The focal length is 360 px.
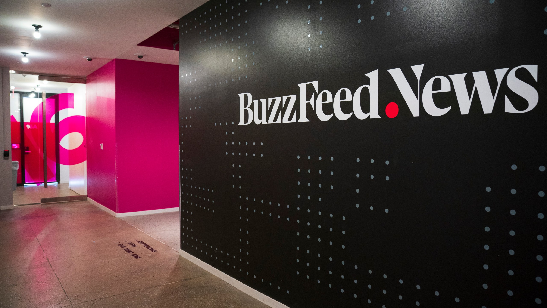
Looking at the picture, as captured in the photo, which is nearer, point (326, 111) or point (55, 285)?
point (326, 111)

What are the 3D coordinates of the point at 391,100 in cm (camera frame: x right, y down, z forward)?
(67, -31, 207)

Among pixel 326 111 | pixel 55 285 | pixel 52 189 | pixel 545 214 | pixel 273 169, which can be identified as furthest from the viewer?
pixel 52 189

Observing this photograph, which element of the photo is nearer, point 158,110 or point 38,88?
point 158,110

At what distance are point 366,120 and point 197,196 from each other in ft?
7.93

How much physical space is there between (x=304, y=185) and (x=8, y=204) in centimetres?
746

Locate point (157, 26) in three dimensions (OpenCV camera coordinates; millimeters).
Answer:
(-1504, -1648, 4711)

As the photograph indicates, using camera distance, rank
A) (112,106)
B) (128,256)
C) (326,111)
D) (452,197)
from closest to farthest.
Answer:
(452,197) < (326,111) < (128,256) < (112,106)

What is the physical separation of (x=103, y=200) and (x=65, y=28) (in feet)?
12.2

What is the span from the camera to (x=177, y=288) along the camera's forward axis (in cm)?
341

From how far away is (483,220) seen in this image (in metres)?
1.71

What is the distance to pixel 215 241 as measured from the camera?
3.74 m

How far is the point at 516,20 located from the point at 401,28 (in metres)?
0.56

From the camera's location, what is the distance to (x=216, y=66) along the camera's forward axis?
11.9 ft

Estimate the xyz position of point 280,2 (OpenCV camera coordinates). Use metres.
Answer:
(0.05, -1.19, 2.85)

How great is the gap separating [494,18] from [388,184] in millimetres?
976

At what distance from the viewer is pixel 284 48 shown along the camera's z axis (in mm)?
2816

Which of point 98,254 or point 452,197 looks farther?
point 98,254

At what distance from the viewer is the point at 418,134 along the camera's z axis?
1.96 meters

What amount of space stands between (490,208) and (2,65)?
8558 millimetres

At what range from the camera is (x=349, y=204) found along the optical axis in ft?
7.66

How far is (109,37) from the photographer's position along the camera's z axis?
520 cm

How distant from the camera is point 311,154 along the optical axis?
2.61 metres
